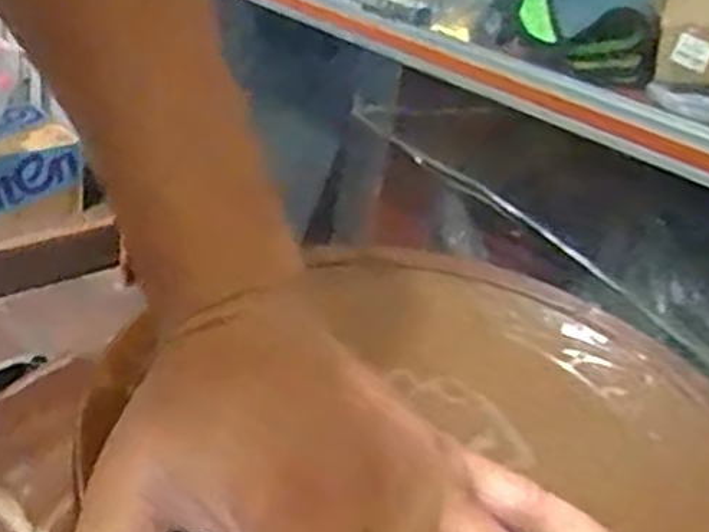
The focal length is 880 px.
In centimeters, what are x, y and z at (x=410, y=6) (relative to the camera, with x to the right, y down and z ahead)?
(7.0, -34.6, 117.8)

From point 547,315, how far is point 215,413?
175mm

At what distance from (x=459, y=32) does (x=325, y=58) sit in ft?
0.687

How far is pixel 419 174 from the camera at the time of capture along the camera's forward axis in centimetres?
119.3

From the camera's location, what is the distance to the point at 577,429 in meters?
0.358

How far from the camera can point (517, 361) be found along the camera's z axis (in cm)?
37.0

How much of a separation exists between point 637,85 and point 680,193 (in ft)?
0.513

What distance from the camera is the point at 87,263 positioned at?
6.035ft

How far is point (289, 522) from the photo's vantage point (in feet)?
0.770

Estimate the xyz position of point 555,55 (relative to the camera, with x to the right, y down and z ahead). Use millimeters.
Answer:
(232, -252, 1084)

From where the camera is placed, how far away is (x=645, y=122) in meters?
0.961

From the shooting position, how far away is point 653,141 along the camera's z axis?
0.948 metres

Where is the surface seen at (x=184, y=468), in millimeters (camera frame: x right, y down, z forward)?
(-48, 56, 247)

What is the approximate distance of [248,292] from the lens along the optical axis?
0.926 ft

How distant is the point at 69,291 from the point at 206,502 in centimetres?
166.5

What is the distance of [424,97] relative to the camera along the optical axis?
3.717ft
